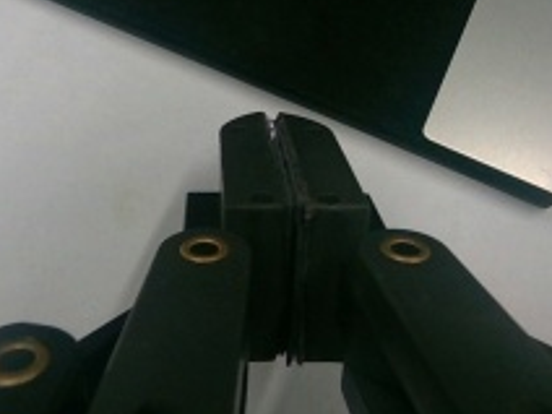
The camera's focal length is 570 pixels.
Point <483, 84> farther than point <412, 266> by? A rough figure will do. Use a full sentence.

The depth offset of point <483, 84> relative to point <412, 266> is 5 cm.

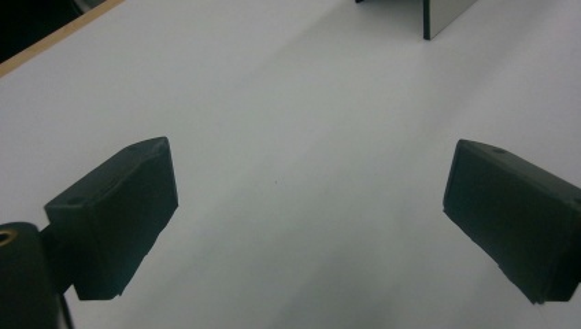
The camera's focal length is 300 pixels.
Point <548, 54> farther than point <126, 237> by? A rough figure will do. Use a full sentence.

The depth offset of point <548, 54> relative to point <126, 237> is 11 cm.

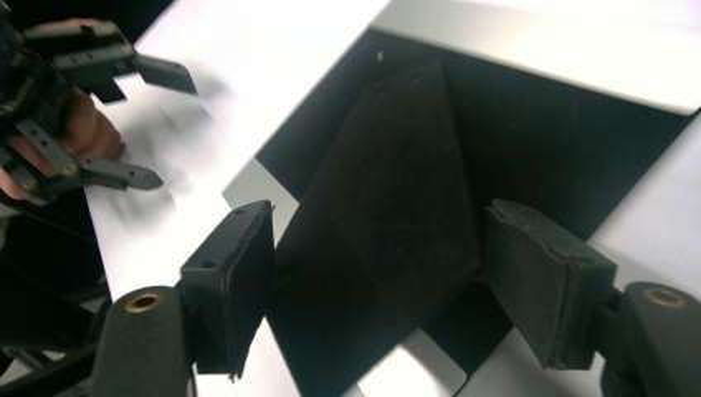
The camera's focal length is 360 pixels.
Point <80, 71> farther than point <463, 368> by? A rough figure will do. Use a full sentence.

The depth offset of point <80, 71> relative to point <463, 368> is 13 cm.

